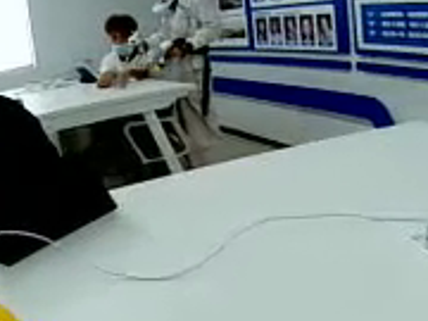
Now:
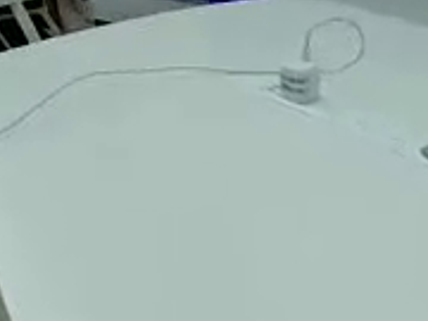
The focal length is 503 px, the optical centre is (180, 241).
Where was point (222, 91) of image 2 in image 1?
[375, 240]
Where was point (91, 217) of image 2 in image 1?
out of view
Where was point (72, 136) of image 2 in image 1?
[250, 282]
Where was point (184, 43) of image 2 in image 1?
[331, 183]
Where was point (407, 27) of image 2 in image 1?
out of view
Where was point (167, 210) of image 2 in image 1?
out of view
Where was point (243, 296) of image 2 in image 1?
out of view
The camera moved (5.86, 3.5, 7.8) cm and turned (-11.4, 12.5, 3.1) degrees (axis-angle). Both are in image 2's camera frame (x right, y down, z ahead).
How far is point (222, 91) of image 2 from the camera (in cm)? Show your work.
Same point in image 1: (375, 240)
Lens distortion: too large to triangulate
Depth ≈ 53.9 cm
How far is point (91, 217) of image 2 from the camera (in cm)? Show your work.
Same point in image 1: out of view, so can't triangulate
Depth ≈ 34.8 cm
